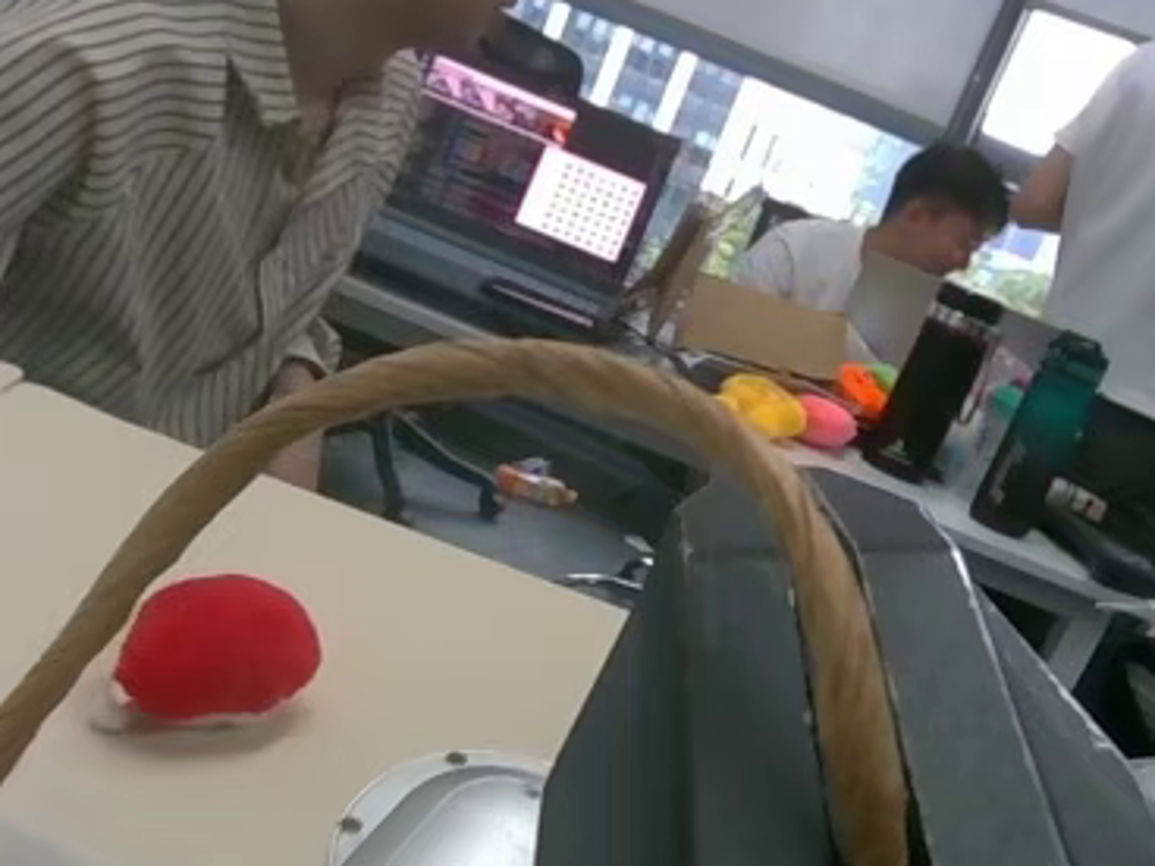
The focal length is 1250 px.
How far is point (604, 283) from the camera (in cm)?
154.5
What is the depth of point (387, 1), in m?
0.850
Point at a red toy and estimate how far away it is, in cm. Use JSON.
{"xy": [221, 647], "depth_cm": 43.3}
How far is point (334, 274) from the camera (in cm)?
99.0
